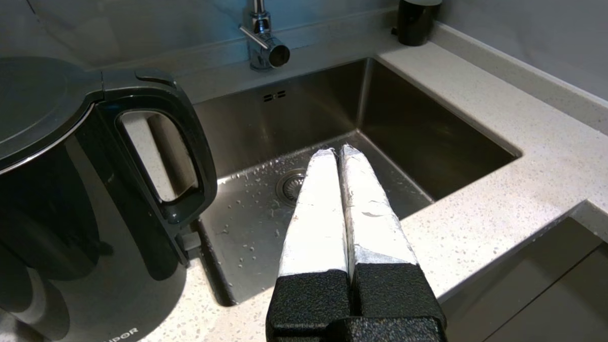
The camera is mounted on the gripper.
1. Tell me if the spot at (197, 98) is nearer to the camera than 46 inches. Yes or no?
Yes.
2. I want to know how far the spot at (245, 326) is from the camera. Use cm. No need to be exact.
33
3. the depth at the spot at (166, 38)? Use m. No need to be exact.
0.62
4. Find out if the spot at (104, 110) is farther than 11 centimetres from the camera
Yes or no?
Yes.
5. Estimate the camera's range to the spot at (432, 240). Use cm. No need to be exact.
40
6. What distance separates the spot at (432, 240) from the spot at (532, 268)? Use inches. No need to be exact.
13
